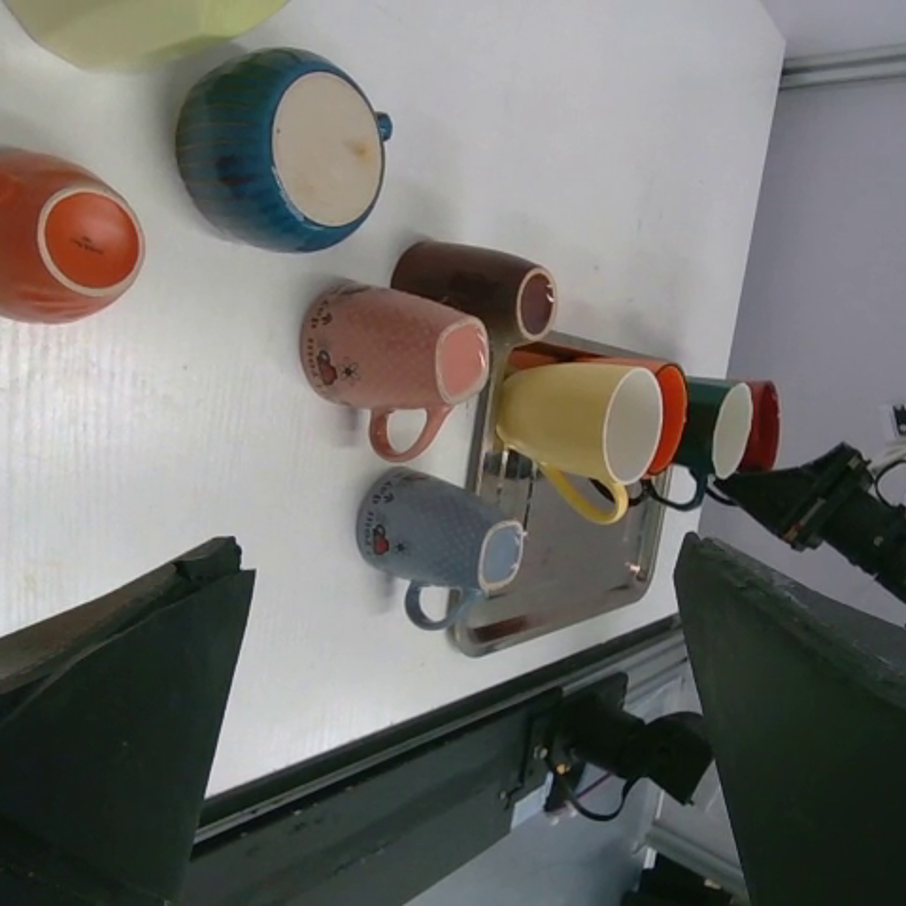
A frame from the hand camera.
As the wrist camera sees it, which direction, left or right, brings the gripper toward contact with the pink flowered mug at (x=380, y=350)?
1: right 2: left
2
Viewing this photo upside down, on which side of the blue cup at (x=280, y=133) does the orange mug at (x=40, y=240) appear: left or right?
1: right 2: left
1
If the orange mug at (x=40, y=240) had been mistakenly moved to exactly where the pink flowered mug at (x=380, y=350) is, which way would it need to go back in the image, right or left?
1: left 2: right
1
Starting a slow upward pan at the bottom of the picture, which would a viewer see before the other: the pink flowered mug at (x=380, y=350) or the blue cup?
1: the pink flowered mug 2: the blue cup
1
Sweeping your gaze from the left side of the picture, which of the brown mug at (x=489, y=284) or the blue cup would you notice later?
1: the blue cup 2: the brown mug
2
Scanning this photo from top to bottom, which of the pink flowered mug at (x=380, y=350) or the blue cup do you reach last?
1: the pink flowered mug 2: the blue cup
1
